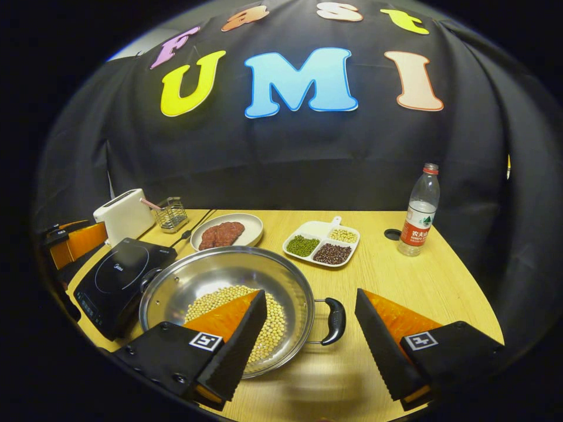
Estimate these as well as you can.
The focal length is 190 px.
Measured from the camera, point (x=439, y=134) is 39.9 cm away.
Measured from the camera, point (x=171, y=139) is 65.5 cm away.
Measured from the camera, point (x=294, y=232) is 47.3 cm away.
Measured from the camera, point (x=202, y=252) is 33.7 cm away.
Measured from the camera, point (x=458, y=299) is 18.5 cm away.
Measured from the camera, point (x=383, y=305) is 9.9 cm away.
